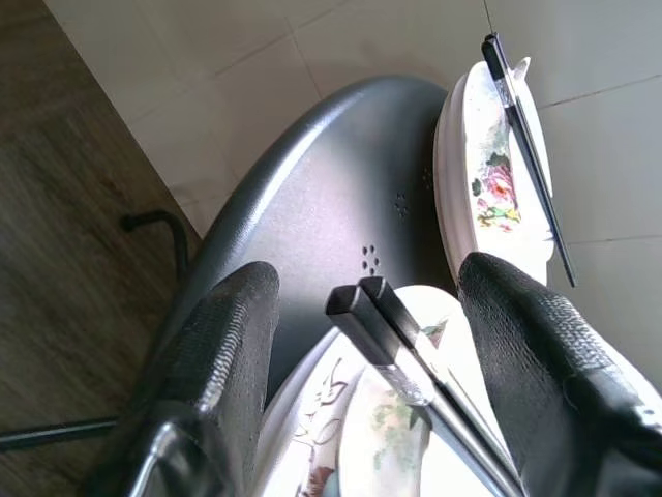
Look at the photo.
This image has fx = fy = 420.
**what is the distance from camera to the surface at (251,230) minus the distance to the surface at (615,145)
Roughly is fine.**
Estimated -0.32 m.

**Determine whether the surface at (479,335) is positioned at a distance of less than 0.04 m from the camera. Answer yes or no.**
no

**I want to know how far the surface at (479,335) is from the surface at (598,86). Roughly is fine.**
Roughly 0.47 m in a straight line.

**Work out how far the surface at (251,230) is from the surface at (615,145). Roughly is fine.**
It's about 0.48 m.

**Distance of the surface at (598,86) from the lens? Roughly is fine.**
0.44 m from the camera.

